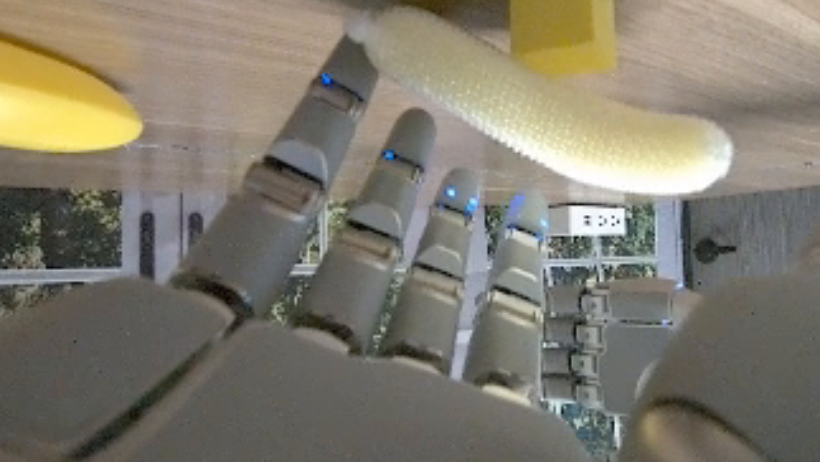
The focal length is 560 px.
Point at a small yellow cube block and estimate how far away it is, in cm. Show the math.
Pixel: (564, 8)
Opposite edges: (509, 8), (615, 8)
Size in pixels = 615 - 509 = 106 px
Physical size ≈ 2.9 cm
Depth = focal length * physical size / size in pixels = 560 * 2.9 / 106 = 15.3 cm
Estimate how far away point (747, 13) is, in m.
0.210
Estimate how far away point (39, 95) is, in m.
0.206
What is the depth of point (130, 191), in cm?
60.6
